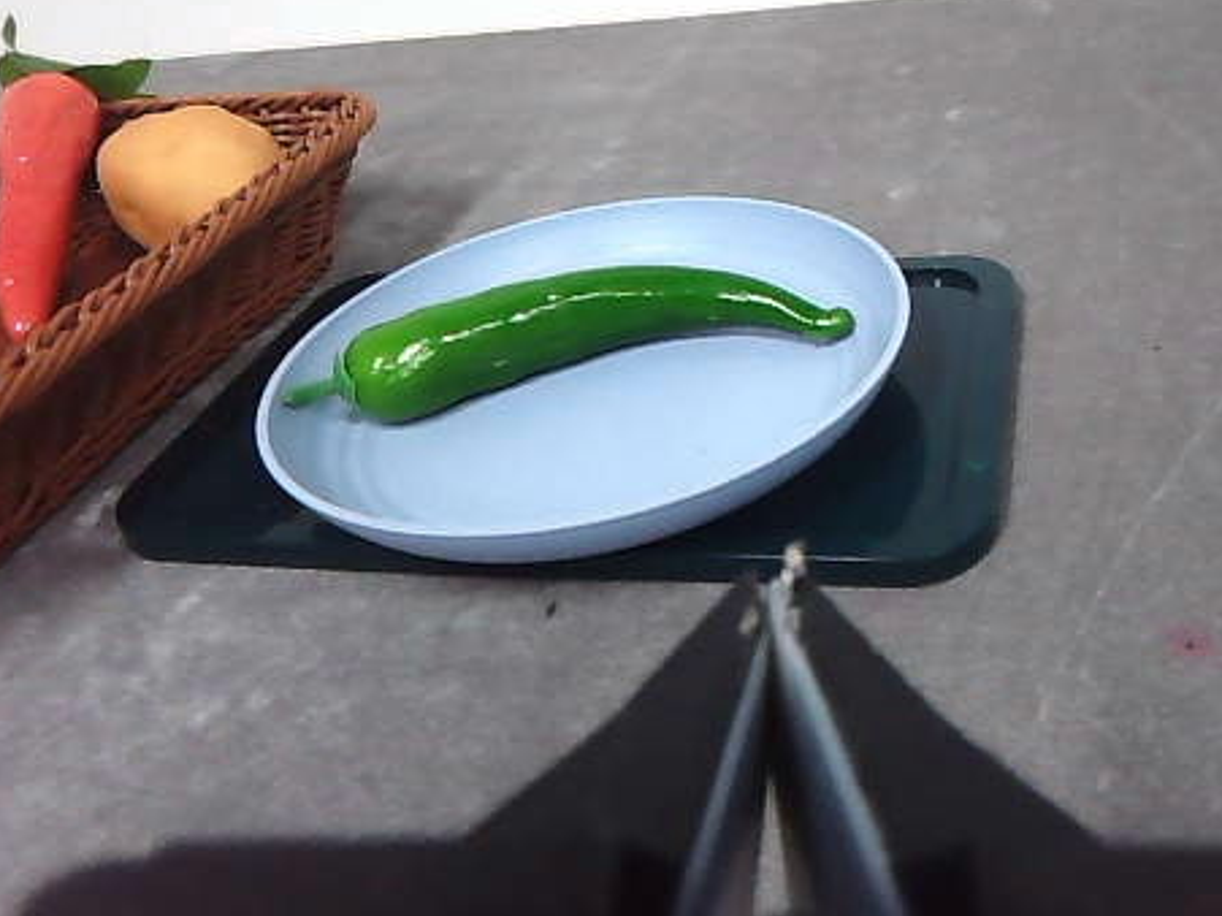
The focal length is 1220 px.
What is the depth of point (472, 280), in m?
0.433
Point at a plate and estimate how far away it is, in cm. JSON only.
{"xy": [619, 470], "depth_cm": 35.6}
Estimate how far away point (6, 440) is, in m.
0.346
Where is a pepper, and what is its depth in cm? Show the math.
Pixel: (570, 334)
Endpoints: (291, 385), (789, 290)
Size in pixels = √((789 - 291)² + (385 - 290)²) = 507 px
True size ≈ 15.9 cm
Distance from the camera = focal length · true size / size in pixels = 1220 · 15.9 / 507 = 38.3 cm
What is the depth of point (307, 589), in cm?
34.0
